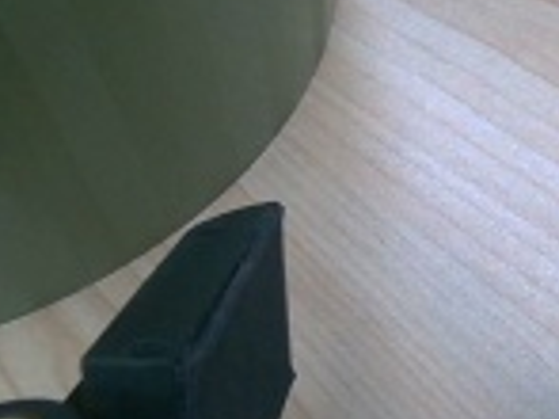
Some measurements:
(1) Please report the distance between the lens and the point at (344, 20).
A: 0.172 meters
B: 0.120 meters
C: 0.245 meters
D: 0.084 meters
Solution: A
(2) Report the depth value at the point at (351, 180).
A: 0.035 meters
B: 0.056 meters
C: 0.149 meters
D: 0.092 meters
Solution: C
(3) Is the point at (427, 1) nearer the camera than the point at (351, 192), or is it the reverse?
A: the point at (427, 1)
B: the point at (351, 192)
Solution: B
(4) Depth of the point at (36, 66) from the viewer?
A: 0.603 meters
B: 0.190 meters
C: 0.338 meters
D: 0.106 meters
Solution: D
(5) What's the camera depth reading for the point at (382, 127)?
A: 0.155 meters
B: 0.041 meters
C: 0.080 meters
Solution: A
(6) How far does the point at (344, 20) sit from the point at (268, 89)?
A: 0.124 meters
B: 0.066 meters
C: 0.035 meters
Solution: C
